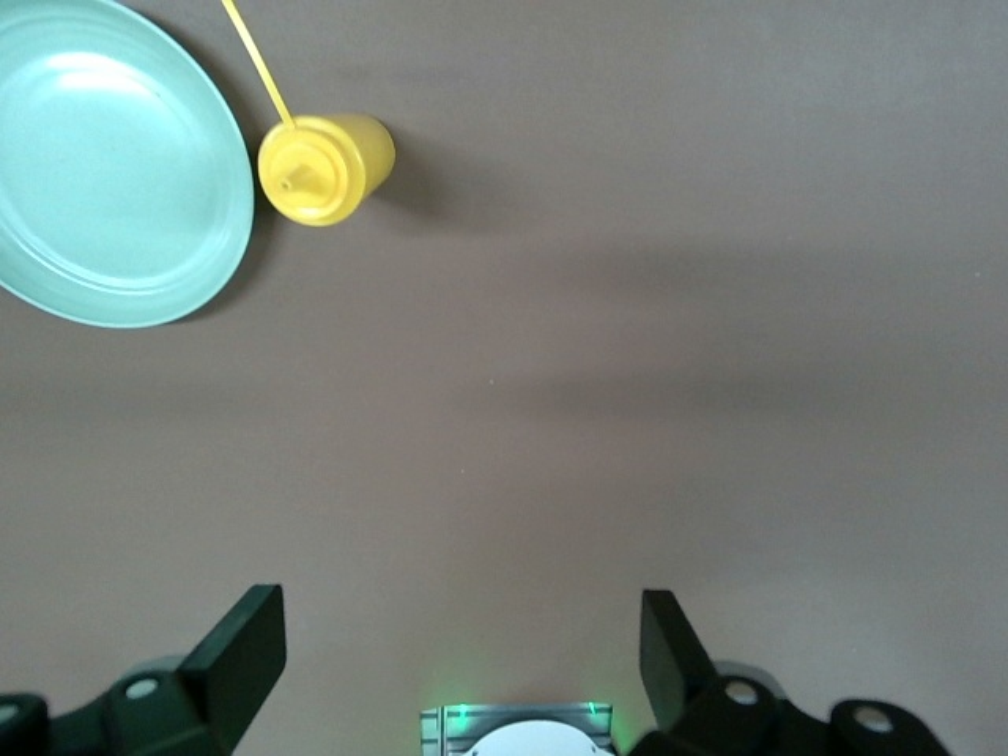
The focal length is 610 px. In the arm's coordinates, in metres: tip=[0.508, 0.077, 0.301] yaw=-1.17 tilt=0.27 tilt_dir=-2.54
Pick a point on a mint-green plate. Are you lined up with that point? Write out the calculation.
Mint-green plate: at (128, 172)
Going straight down, the gripper lands at: (464, 309)
Gap right in the image ≈ -0.214 m
Gap up in the image ≈ 0.099 m
Image right, in the arm's axes = (cos(yaw), sin(yaw)) = (cos(-1.17), sin(-1.17)) = (0.390, -0.921)
Image up, in the arm's axes = (-sin(yaw), cos(yaw)) = (0.921, 0.390)
Move = gap right · image right + gap up · image up = -0.214 · (0.390, -0.921) + 0.099 · (0.921, 0.390) = (0.008, 0.236) m
Target = tip + move = (0.508, 0.077) + (0.008, 0.236) = (0.516, 0.313) m
Length of the move = √(0.008² + 0.236²) = 0.236 m
Lined up (within 0.02 m)? 0.236 ≥ 0.02, so no
